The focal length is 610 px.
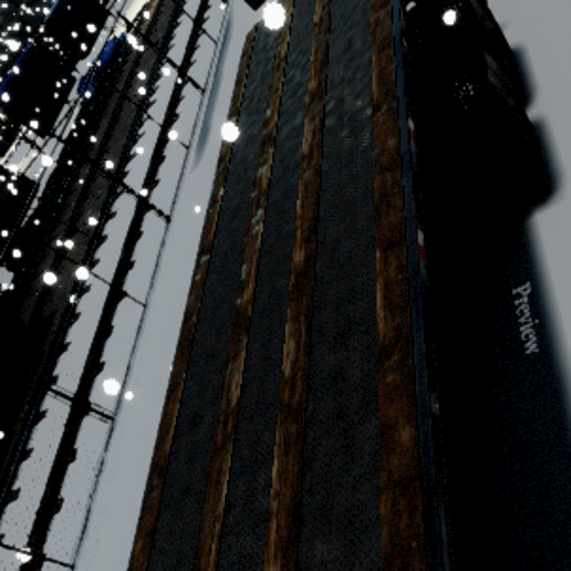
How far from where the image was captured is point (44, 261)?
18050 millimetres

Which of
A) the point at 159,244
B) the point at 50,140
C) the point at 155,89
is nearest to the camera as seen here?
the point at 159,244

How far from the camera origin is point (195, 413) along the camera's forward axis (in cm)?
376

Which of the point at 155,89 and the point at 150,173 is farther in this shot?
the point at 155,89

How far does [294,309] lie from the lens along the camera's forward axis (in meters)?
3.53

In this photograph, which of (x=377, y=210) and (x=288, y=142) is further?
(x=288, y=142)

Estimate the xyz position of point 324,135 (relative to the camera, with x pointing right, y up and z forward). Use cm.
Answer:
(28, 101, 461)

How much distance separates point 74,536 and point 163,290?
394cm

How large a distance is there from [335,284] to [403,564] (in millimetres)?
1711

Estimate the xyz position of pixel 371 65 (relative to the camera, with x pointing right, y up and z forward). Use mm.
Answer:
(614, 1474, 4640)

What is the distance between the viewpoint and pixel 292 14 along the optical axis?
22.6 ft

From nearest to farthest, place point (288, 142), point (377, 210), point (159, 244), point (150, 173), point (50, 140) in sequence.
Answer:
1. point (377, 210)
2. point (288, 142)
3. point (159, 244)
4. point (150, 173)
5. point (50, 140)

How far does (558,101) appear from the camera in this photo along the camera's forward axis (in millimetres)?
5469

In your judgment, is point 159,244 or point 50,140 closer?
point 159,244

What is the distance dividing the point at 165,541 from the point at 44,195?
24.8 metres

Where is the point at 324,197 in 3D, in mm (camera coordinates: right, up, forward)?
(255, 517, 4062)

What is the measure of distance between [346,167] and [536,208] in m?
1.79

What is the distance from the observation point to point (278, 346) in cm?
345

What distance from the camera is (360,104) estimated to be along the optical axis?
442cm

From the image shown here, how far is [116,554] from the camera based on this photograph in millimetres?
6172

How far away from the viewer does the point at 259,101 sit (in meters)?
6.20

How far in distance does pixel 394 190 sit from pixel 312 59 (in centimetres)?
259

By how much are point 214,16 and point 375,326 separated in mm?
16016
